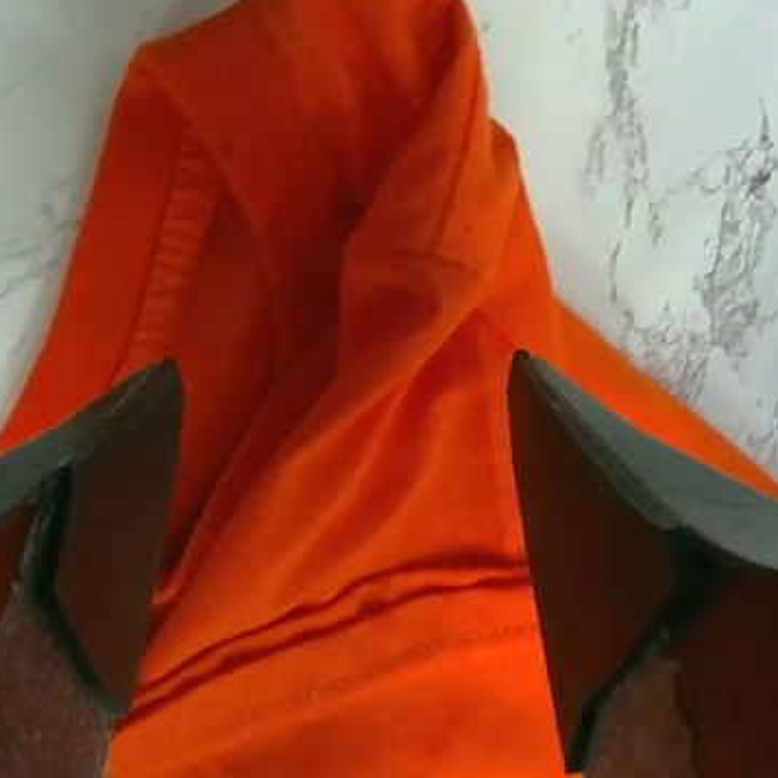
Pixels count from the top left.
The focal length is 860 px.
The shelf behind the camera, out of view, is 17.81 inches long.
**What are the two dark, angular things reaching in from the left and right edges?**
Gripper fingers

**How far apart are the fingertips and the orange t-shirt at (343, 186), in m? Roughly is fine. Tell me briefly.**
Looks like 0.05 m.

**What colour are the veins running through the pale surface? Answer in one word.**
Grey

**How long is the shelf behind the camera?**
The shelf behind the camera is 17.81 inches long.

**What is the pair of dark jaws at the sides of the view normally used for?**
Gripping and picking things up

